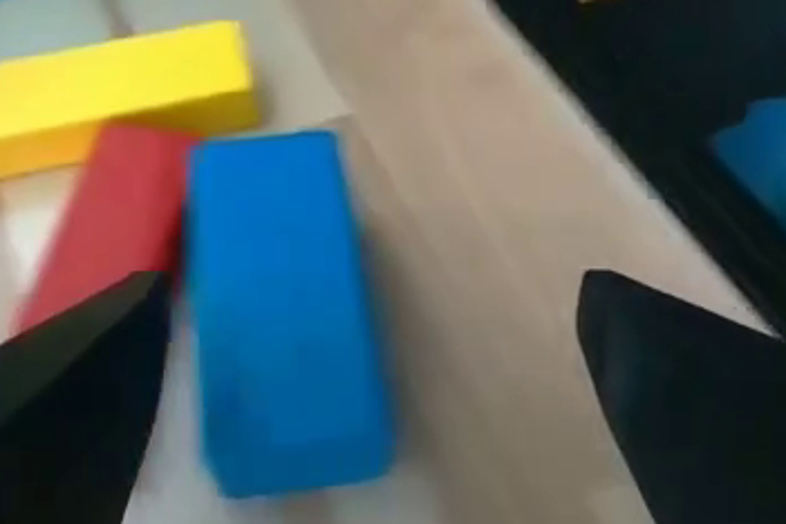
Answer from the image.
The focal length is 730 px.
<question>What do the fingertips have to move, sideways, up/down and forward/back, to reach the yellow block at column 95, row 101, in centimeters? A rough figure will do. Use a full sentence.</question>
<answer>To touch the yellow block at column 95, row 101, the robot must shift its gripper 6 cm to the left, 1 cm up and 7 cm forward.</answer>
<question>How far do I shift left or right to line up with the red block at column 104, row 227, in centimeters? A rough figure will do. Use a full sentence.</question>
<answer>The side offset from the fingertips to the red block at column 104, row 227 works out to 5 cm to the left.</answer>
<question>Estimate the straight-line distance from the gripper tips to the blue block at column 287, row 307. In centimeters, please. A rough figure will do. Use a full sentence.</question>
<answer>From the fingertips, the distance to the blue block at column 287, row 307 comes to 2 cm.</answer>
<question>How far is the red block at column 104, row 227 in front of your fingers, counting only the direction they point, in centimeters? A rough figure will do. Use a full sentence.</question>
<answer>To be level with the red block at column 104, row 227, the gripper must still advance 4 cm.</answer>
